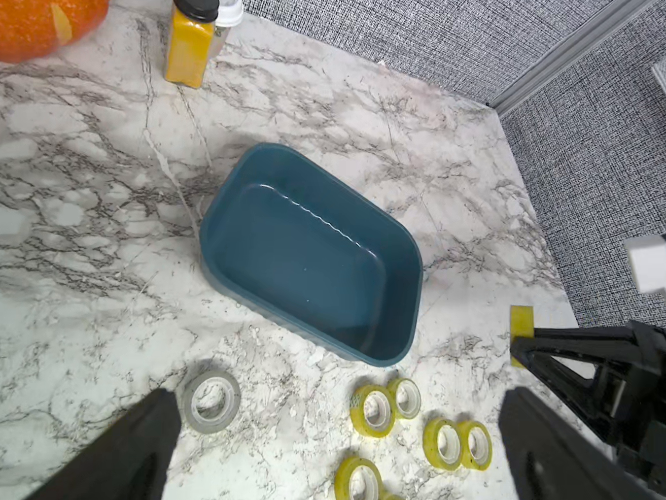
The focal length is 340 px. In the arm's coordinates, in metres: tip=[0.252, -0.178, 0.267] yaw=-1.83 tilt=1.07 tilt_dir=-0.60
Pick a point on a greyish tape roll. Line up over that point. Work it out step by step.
Greyish tape roll: at (212, 400)
Spot straight below the gripper: (177, 410)
Offset right in the picture ≈ 0.028 m
Offset up in the picture ≈ 0.007 m
Picture right, in the arm's axes = (cos(yaw), sin(yaw)) = (cos(-1.83), sin(-1.83)) = (-0.256, -0.967)
Picture up, in the arm's axes = (-sin(yaw), cos(yaw)) = (0.967, -0.256)
Move = offset right × picture right + offset up × picture up = 0.028 × (-0.256, -0.967) + 0.007 × (0.967, -0.256) = (0.000, -0.029) m
Target = tip + move = (0.252, -0.178) + (0.000, -0.029) = (0.252, -0.207) m
Length of the move = √(0.000² + (-0.029)²) = 0.029 m
Already lined up (within 0.02 m)? 0.029 ≥ 0.02, so no
